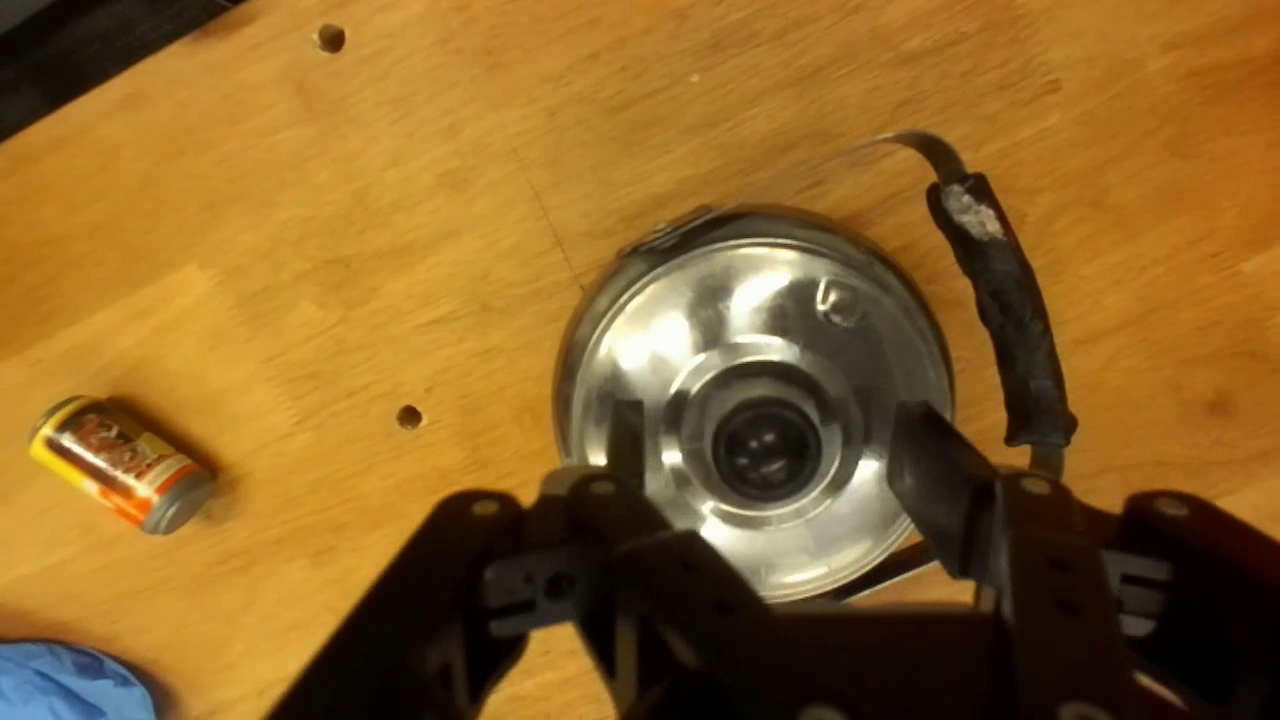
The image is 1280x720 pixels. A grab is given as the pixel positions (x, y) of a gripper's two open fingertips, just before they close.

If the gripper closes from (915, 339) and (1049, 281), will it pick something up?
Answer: Yes

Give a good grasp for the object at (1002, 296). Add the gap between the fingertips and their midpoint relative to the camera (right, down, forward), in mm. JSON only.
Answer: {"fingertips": [[917, 332], [1043, 284]], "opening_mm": 38, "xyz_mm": [99, -16, 216]}

